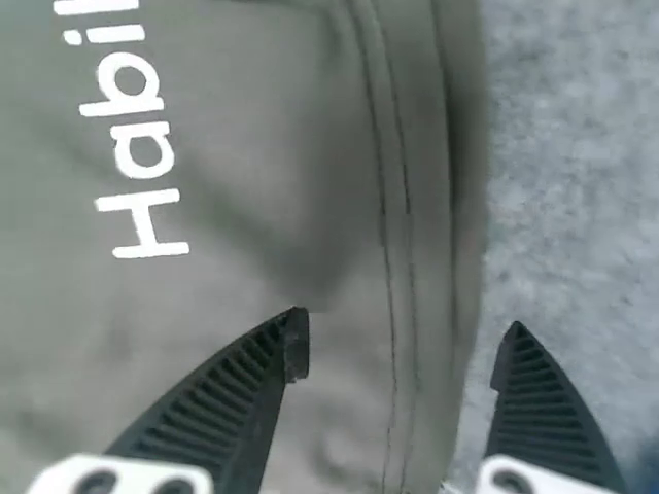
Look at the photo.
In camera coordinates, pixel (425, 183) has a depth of 12.0 cm.
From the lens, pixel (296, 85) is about 11.3 cm away.
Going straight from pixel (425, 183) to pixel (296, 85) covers 4.1 cm.
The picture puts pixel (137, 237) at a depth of 12.4 cm.
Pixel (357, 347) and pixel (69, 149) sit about 9.2 cm from each other.
